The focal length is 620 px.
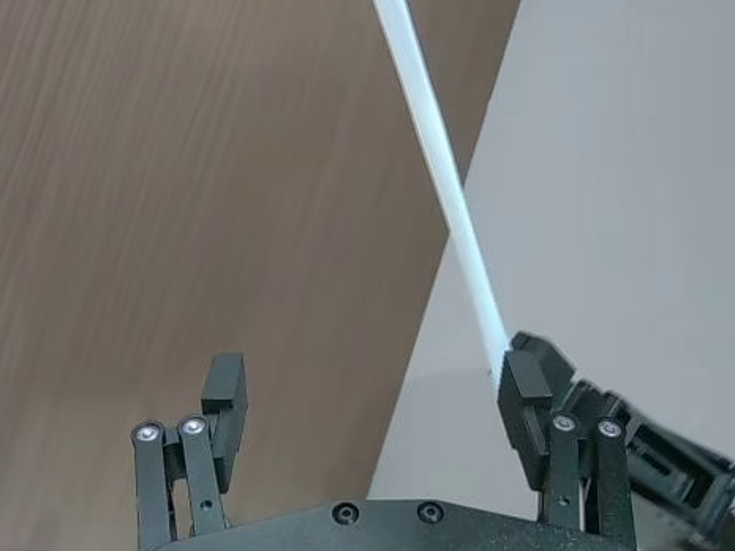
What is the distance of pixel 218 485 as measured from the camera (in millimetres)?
157

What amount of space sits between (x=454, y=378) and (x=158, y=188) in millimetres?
503

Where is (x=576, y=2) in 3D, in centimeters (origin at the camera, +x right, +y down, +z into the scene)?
(25.7, -33.6, 75.1)

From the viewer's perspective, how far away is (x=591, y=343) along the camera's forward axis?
69.9 cm

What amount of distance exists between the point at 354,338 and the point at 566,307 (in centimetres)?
24.7

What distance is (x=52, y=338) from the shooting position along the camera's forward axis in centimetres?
36.2

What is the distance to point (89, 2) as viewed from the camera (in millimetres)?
319

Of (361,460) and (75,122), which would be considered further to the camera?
(361,460)

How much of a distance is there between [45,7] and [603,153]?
0.597 metres

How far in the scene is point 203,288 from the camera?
18.03 inches

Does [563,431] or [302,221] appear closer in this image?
[563,431]

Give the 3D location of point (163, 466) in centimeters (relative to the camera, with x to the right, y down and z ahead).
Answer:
(-5.1, 4.8, 15.6)

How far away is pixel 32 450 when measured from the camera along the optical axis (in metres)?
0.372

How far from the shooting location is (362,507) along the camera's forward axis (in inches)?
5.42

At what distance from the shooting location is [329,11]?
490 millimetres

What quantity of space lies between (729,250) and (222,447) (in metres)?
0.618

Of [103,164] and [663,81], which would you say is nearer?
[103,164]

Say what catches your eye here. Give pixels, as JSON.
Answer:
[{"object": "straw", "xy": [425, 130]}]
